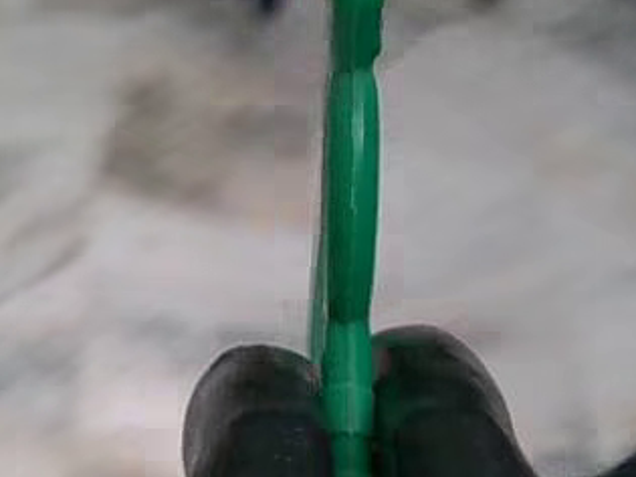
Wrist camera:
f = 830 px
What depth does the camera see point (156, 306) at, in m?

0.982 m.

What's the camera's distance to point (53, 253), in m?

1.022 m.

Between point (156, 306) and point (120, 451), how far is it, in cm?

19.1 cm.

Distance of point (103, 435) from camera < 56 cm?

No.

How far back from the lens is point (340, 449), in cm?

7.5 cm.

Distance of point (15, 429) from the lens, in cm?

87.1 cm.

